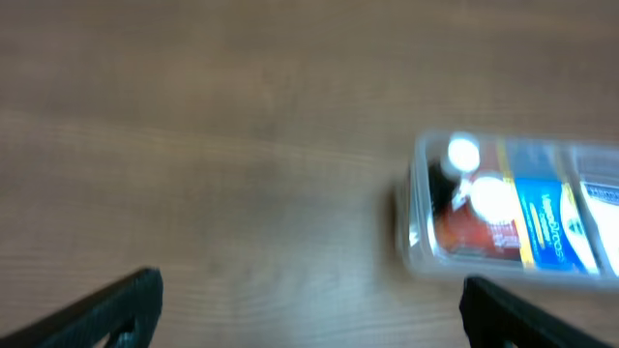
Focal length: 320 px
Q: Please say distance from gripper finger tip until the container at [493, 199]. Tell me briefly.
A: 20.9 centimeters from the fingertips.
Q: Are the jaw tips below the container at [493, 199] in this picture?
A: Yes.
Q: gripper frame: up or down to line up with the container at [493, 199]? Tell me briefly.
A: It's down.
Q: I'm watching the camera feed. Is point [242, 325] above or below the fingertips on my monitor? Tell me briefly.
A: In the frame, point [242, 325] is below the fingertips.
